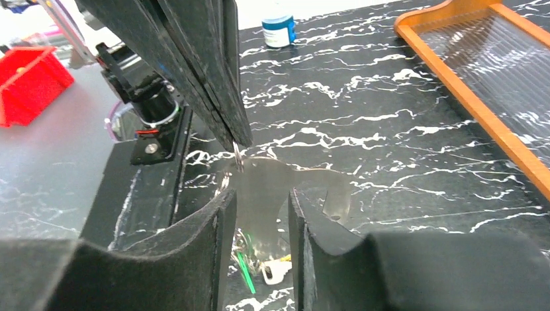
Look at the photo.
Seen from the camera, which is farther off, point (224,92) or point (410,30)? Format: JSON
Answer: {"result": "point (410,30)"}
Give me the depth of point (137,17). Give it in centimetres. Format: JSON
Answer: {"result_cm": 9.5}
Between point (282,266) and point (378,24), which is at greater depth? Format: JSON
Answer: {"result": "point (378,24)"}
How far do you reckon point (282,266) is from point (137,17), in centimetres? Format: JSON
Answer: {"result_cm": 26.9}
